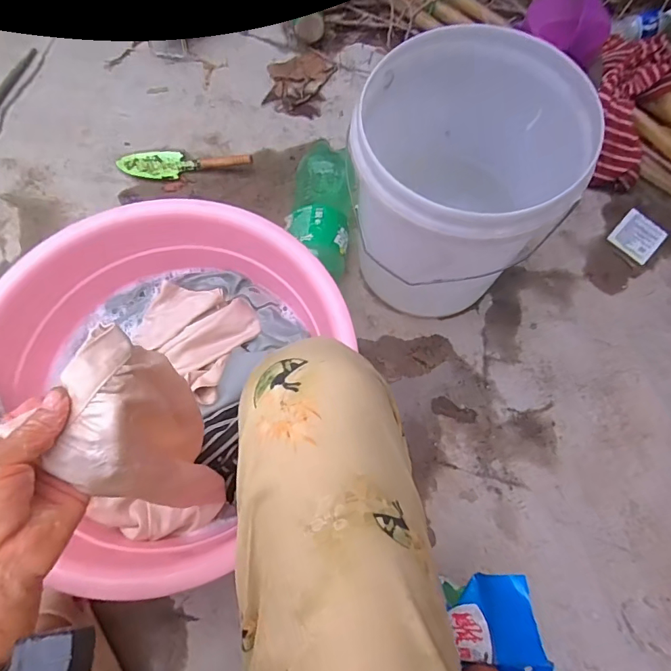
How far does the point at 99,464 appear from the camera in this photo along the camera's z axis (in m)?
0.317

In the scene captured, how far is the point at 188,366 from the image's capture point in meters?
0.649

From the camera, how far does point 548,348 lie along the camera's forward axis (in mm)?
751

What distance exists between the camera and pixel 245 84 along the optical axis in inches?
36.59

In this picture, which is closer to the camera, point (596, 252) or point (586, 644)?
point (586, 644)

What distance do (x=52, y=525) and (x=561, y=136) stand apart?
666mm

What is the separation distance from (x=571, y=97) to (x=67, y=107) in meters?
0.920

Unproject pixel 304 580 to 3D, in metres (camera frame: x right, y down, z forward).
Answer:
(-0.019, 0.150, 0.272)

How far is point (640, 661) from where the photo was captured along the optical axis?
606 mm

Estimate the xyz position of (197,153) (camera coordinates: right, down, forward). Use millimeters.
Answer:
(-276, -364, 889)

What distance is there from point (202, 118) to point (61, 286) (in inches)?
19.89

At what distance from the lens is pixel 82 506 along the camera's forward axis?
0.315 m

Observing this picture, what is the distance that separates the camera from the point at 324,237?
2.341ft

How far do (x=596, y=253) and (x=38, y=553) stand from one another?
0.892m

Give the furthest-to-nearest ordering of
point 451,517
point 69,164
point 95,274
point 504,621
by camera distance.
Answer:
point 69,164
point 451,517
point 95,274
point 504,621

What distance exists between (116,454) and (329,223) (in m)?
0.504

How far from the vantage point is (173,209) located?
589 millimetres

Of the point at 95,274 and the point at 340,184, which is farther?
the point at 340,184

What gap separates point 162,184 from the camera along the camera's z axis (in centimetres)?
85.1

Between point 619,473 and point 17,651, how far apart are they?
76.1 centimetres

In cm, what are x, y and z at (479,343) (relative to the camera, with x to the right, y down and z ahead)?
(24.6, 1.3, 75.8)

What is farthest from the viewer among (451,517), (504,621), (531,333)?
(531,333)

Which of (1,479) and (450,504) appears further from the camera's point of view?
(450,504)
